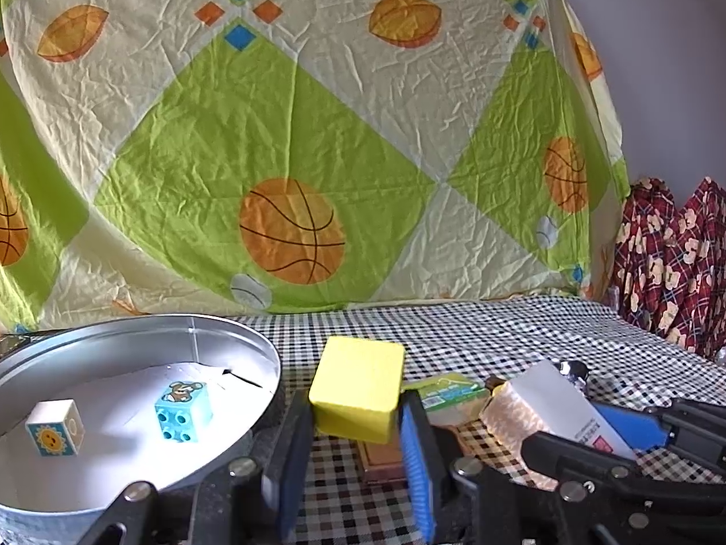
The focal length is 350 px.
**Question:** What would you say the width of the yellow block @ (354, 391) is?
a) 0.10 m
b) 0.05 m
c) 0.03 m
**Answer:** c

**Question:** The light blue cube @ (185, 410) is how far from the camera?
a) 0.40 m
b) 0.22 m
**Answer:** b

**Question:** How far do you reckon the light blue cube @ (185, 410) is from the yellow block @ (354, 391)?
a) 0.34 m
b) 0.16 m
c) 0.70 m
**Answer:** b

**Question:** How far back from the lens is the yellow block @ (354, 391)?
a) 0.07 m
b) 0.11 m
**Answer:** b

